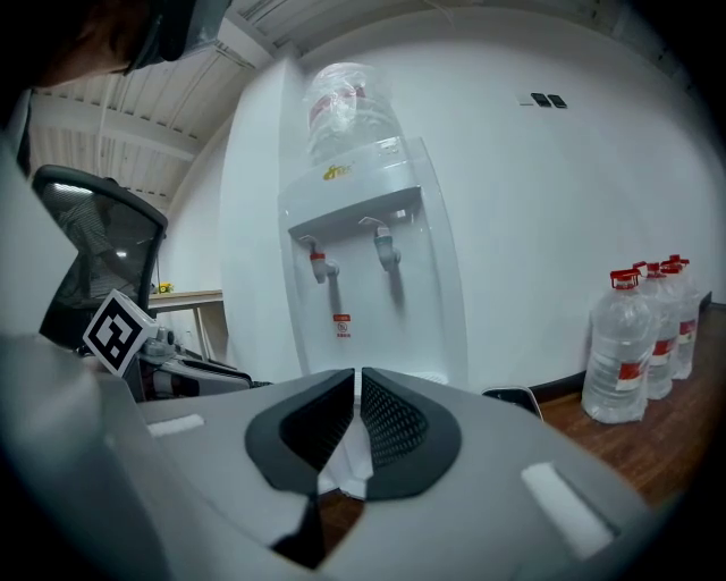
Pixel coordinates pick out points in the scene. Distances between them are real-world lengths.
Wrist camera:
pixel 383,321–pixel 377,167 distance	24.2 centimetres
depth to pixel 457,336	20.8 centimetres
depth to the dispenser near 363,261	28.1 centimetres
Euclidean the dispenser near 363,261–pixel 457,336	18.2 centimetres
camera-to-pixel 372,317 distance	27.9 centimetres
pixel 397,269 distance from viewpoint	26.1 centimetres
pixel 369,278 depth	27.9 centimetres
